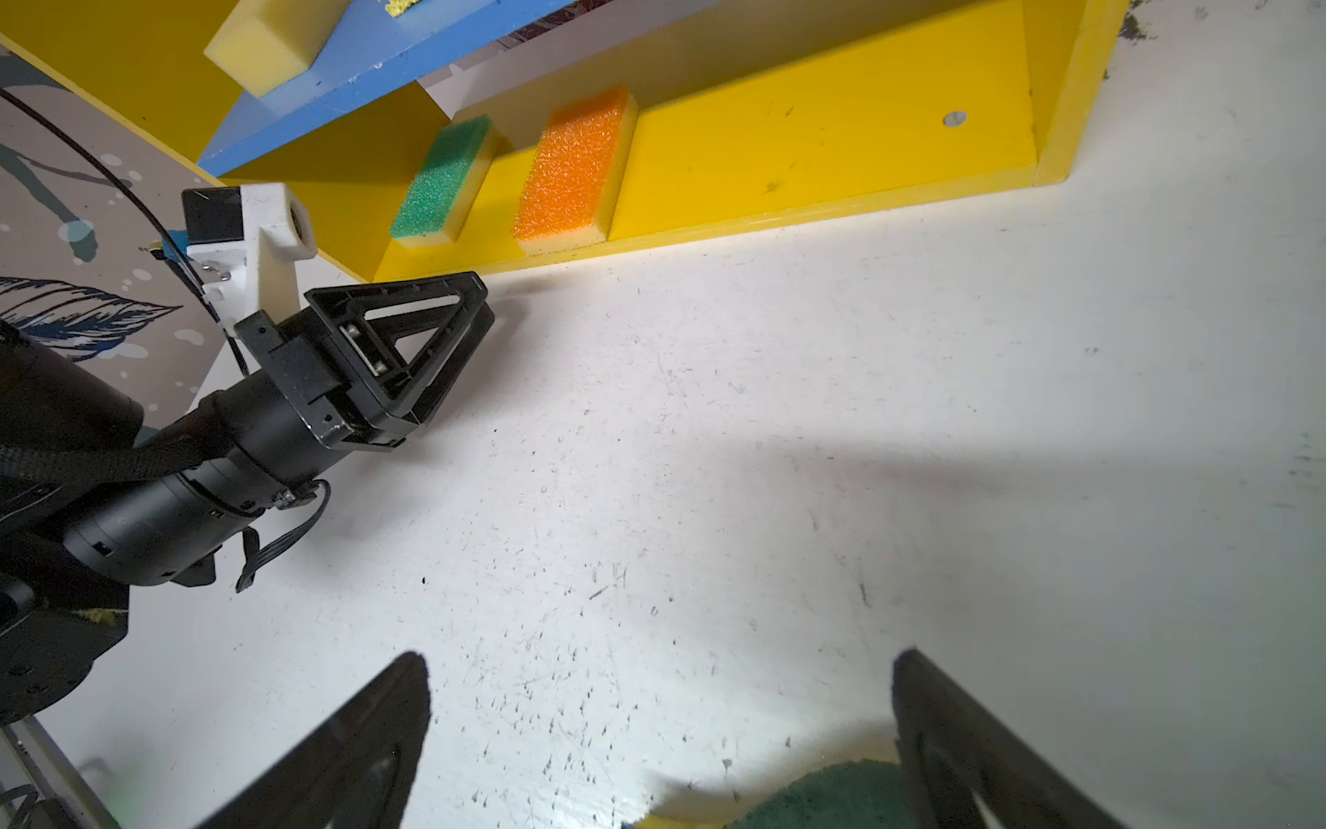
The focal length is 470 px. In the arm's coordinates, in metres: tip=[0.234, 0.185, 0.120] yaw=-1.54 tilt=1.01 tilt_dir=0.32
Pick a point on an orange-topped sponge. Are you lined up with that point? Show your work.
Orange-topped sponge: at (568, 199)
Spot straight below the gripper: (777, 669)
Error right in the picture ≈ -0.098 m
Error up in the picture ≈ 0.258 m
Picture right, in the arm's axes = (cos(yaw), sin(yaw)) = (cos(-1.54), sin(-1.54)) = (0.031, -1.000)
Picture up, in the arm's axes = (-sin(yaw), cos(yaw)) = (1.000, 0.031)
Move = error right · picture right + error up · picture up = -0.098 · (0.031, -1.000) + 0.258 · (1.000, 0.031) = (0.255, 0.106) m
New position = tip + move = (0.234, 0.185) + (0.255, 0.106) = (0.489, 0.291) m
Length of the move = √(0.255² + 0.106²) = 0.276 m
Lined up (within 0.02 m)? 0.276 ≥ 0.02, so no
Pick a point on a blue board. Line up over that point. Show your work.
Blue board: at (380, 53)
Spot straight below the gripper: (777, 669)
Error right in the picture ≈ -0.127 m
Error up in the picture ≈ 0.247 m
Picture right, in the arm's axes = (cos(yaw), sin(yaw)) = (cos(-1.54), sin(-1.54)) = (0.031, -1.000)
Picture up, in the arm's axes = (-sin(yaw), cos(yaw)) = (1.000, 0.031)
Move = error right · picture right + error up · picture up = -0.127 · (0.031, -1.000) + 0.247 · (1.000, 0.031) = (0.243, 0.135) m
New position = tip + move = (0.234, 0.185) + (0.243, 0.135) = (0.477, 0.320) m
Length of the move = √(0.243² + 0.135²) = 0.278 m
Lined up already (within 0.02 m)? 0.278 ≥ 0.02, so no
